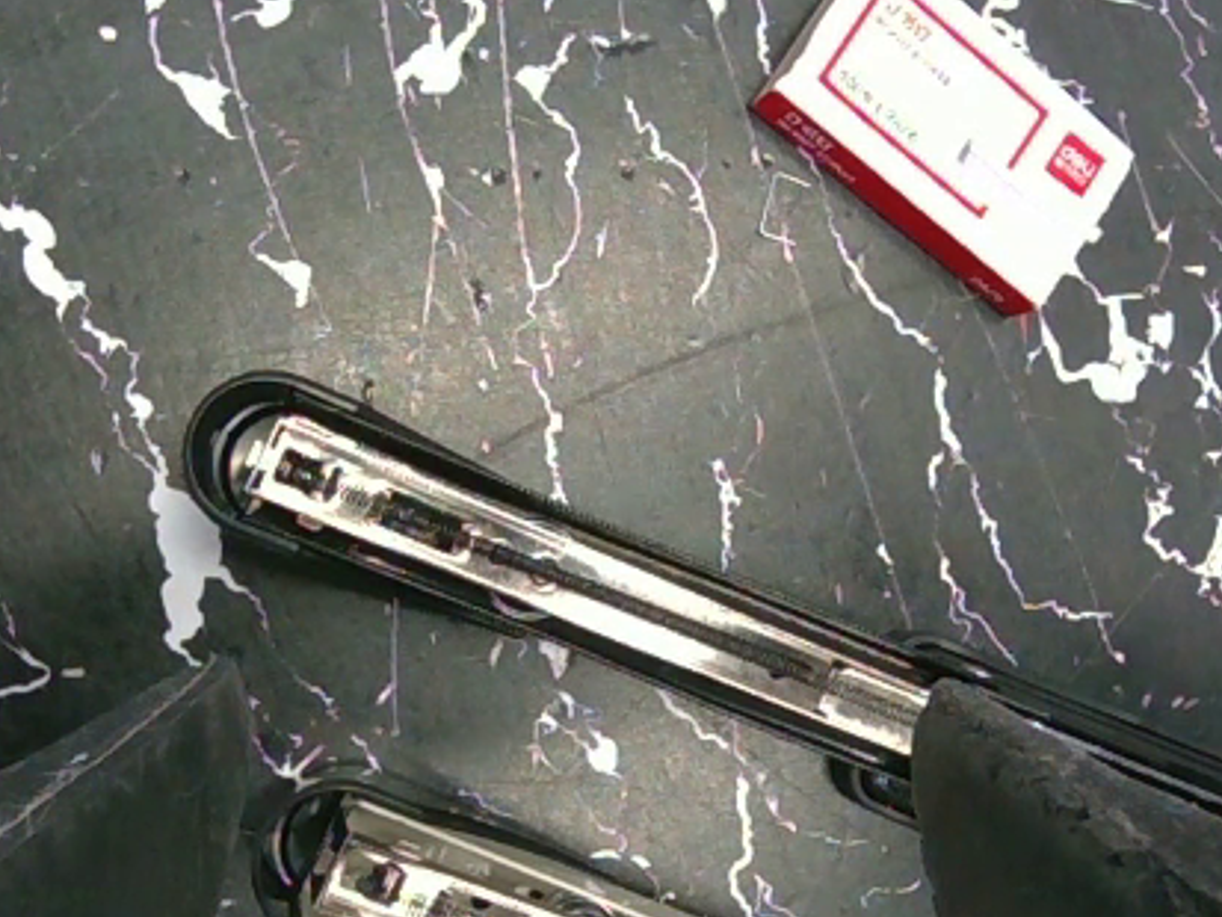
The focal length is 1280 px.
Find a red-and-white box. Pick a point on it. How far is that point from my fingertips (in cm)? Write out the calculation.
Where the fingertips would meet: at (568, 697), depth ≈ 14.9 cm
Red-and-white box: at (903, 96), depth ≈ 24.2 cm
Ahead = object depth − fingertip depth = 24.2 − 14.9 = 9.3 cm
Right of the fingertips ≈ 6.2 cm
Down from the fingertips ≈ -10.3 cm
Total distance = √(ahead² + right² + down²) = √(9.3² + 6.2² + (-10.3)²) = 15.2 cm
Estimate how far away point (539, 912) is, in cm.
21.9
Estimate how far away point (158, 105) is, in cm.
22.1
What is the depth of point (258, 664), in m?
0.229
